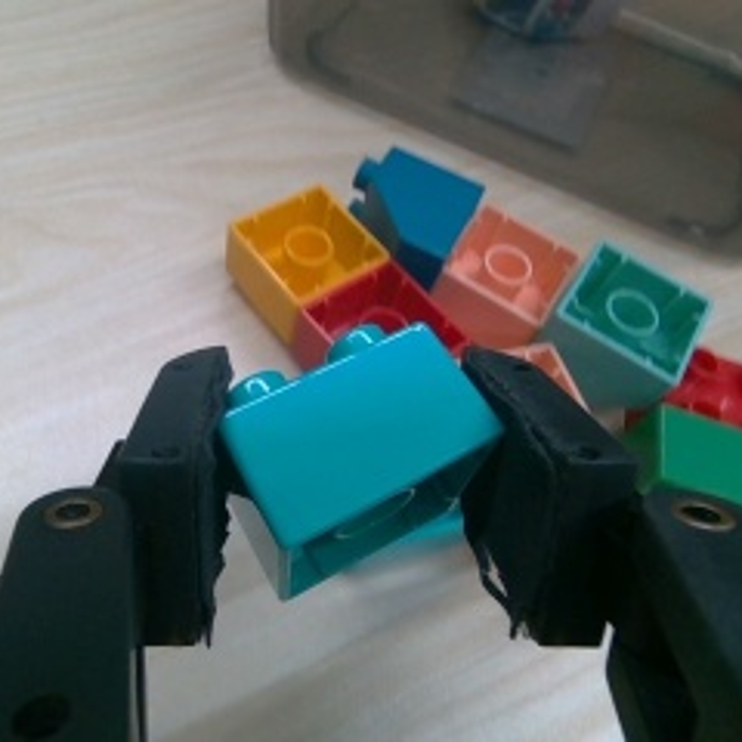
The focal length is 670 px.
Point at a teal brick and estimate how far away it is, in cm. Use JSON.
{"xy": [360, 449], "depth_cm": 8.9}
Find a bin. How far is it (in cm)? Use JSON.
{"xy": [622, 106], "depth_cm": 26.2}
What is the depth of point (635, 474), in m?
0.076
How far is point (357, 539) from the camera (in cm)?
10.1
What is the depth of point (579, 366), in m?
0.168
